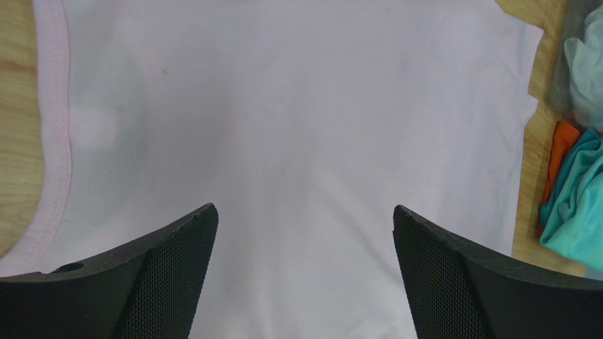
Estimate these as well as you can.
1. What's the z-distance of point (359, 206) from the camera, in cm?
31.5 centimeters
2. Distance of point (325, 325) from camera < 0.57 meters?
yes
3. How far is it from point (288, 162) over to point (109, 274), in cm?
20.7 centimeters
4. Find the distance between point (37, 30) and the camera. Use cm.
18.1 centimeters
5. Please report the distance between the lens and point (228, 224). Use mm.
247 millimeters
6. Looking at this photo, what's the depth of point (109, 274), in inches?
2.7 inches
